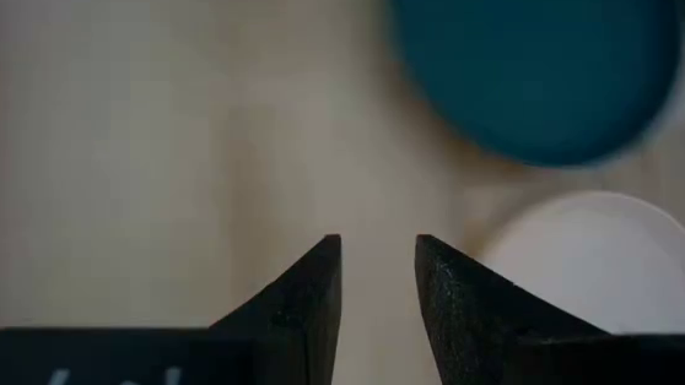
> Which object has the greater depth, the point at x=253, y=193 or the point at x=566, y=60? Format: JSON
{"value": "point at x=566, y=60"}
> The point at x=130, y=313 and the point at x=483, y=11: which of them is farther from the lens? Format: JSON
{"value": "point at x=483, y=11"}
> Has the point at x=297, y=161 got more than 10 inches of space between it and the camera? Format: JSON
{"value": false}
